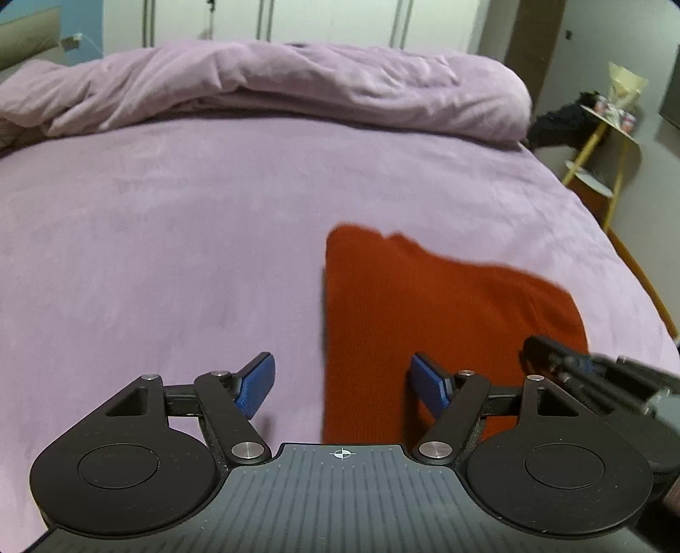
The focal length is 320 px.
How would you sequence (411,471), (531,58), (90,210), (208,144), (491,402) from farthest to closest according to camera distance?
(531,58) → (208,144) → (90,210) → (491,402) → (411,471)

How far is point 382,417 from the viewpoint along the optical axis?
15.8cm

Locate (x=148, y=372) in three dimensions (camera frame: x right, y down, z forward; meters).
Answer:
(-0.145, 0.069, 0.200)

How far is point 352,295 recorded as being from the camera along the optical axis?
22.3 cm

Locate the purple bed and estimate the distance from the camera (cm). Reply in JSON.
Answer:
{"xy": [169, 234], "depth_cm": 30.9}

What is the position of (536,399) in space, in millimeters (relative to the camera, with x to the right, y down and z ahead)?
(57, 35, 76)

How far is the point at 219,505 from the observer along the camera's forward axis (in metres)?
0.044

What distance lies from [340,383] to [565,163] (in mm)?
2171

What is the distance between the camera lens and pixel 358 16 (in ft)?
4.502

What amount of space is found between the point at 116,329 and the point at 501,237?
1.447 ft

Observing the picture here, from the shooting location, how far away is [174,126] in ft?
1.789

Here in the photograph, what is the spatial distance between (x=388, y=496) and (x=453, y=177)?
51.3 centimetres

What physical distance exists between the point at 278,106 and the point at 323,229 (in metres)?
0.429

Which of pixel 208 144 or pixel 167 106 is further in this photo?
pixel 167 106

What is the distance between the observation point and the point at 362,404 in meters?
0.165

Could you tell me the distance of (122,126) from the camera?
0.554m

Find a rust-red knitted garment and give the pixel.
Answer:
[425,306]

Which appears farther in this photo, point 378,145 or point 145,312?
point 378,145

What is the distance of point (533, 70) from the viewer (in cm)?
214.5
